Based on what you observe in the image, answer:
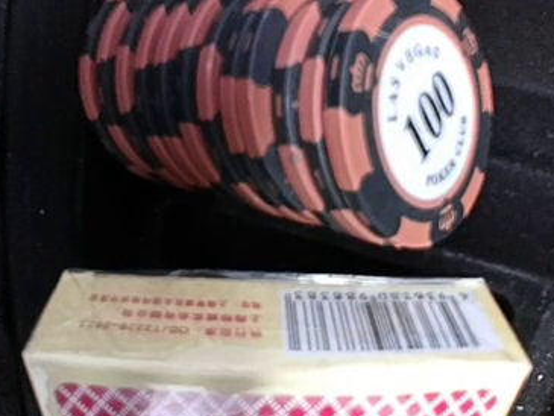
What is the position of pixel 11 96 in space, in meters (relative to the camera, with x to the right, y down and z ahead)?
(-0.052, -0.022, 0.091)

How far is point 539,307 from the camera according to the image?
7.4cm

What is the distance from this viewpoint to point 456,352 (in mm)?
61

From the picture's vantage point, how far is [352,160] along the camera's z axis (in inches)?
2.44

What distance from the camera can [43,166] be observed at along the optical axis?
94mm

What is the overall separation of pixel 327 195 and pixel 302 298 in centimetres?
1.4

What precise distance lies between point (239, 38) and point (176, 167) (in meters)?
0.022

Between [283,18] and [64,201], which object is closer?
[283,18]

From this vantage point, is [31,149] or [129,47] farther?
[31,149]

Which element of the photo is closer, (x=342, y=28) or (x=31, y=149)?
(x=342, y=28)

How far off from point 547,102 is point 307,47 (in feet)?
0.152

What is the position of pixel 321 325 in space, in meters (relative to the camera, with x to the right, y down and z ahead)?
(0.006, 0.015, 0.064)

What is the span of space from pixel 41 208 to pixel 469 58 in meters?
0.084

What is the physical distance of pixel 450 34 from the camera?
0.073 meters

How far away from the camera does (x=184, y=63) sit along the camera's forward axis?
7.0cm

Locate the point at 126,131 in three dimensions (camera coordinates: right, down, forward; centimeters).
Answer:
(-2.3, -1.2, 7.7)

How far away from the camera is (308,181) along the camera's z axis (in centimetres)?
6.7

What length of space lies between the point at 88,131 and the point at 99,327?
44 millimetres

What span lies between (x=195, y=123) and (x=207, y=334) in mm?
29

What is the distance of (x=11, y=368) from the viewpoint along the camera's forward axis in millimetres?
111

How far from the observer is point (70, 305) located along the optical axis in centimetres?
6.4
